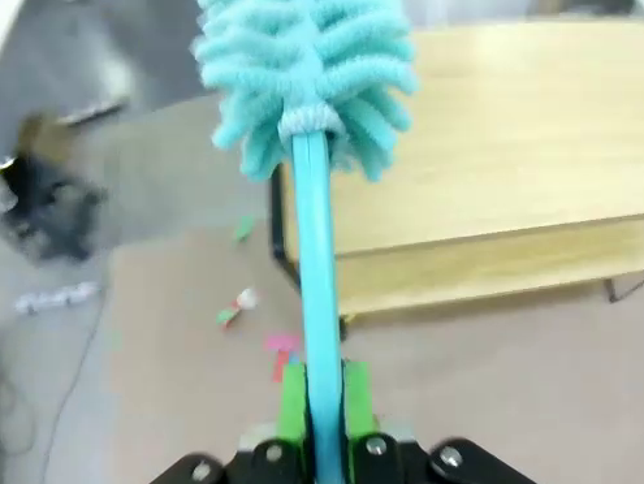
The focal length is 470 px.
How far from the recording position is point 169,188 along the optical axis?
190.9 cm

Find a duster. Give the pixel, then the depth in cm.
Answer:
(308, 40), 11.9 cm

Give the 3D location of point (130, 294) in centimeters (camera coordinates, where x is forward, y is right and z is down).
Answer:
(73.1, -31.4, 8.6)

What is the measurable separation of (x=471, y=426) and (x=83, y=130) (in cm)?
227.8

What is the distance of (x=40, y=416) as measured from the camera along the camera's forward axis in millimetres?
1584

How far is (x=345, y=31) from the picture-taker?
0.118 meters

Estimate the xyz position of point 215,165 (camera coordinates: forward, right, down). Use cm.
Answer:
(190.6, -43.9, -31.7)

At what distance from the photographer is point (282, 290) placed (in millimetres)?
689

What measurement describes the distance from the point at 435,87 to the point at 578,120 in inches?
4.69

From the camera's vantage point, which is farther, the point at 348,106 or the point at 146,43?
the point at 146,43

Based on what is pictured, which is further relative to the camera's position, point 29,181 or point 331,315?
point 29,181

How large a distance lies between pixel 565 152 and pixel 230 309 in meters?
0.517

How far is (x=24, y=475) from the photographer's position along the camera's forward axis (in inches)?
58.57

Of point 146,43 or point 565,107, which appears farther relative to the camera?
point 146,43

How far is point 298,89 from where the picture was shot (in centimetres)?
11.9

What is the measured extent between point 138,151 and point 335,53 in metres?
2.106

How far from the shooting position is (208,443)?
62.2 centimetres

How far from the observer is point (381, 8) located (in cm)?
12.0
